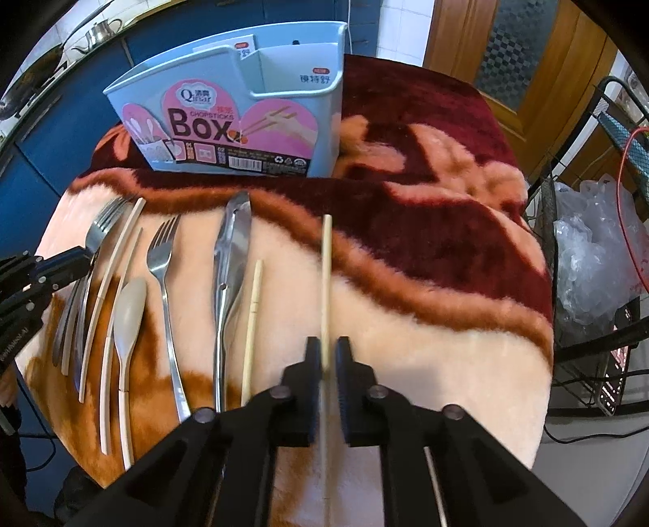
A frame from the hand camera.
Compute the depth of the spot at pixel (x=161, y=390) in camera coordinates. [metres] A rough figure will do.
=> 0.11 m
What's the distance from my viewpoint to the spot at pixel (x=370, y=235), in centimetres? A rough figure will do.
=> 15 cm
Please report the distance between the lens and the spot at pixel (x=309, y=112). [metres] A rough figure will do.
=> 0.12 m
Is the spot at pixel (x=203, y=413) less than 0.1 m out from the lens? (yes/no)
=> yes
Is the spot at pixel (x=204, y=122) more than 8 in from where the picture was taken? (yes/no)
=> no
